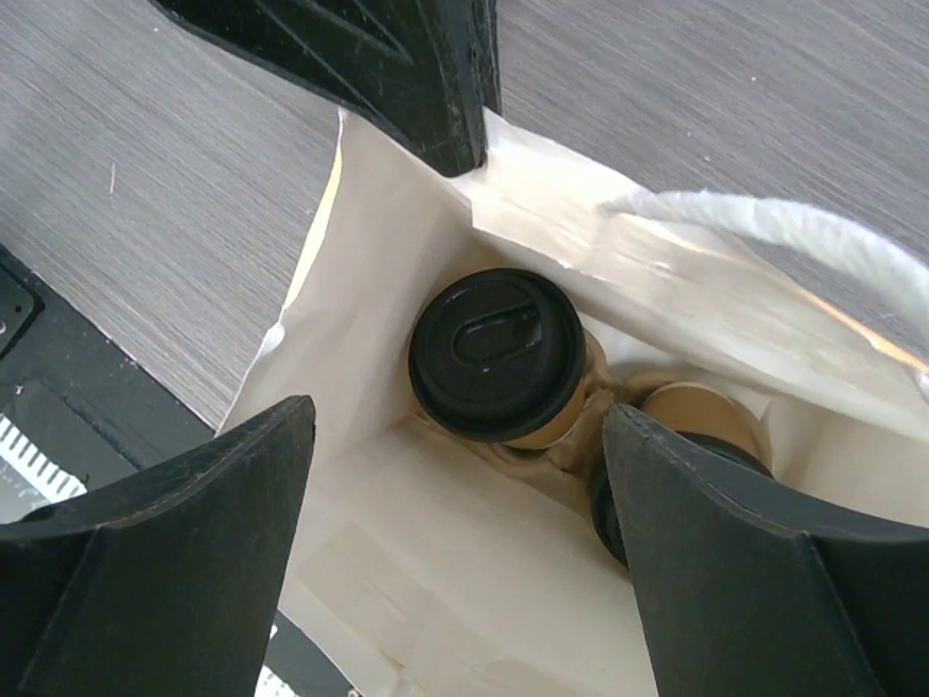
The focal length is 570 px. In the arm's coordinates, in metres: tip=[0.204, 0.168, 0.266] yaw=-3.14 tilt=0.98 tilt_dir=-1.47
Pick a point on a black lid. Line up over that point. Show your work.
Black lid: pixel (498, 352)
Going straight down, the gripper lands at: (494, 412)
Offset right in the picture ≈ 0.002 m
Offset up in the picture ≈ 0.027 m
Picture right, in the arm's axes = (cos(yaw), sin(yaw)) = (cos(-3.14), sin(-3.14)) = (-1.000, -0.002)
Picture up, in the arm's axes = (-sin(yaw), cos(yaw)) = (0.002, -1.000)
Move = offset right · picture right + offset up · picture up = 0.002 · (-1.000, -0.002) + 0.027 · (0.002, -1.000) = (-0.002, -0.027) m
New position = tip + move = (0.204, 0.168) + (-0.002, -0.027) = (0.202, 0.141) m
Length of the move = √((-0.002)² + (-0.027)²) = 0.027 m
Lined up before the move (within 0.02 m)? 0.027 ≥ 0.02, so no
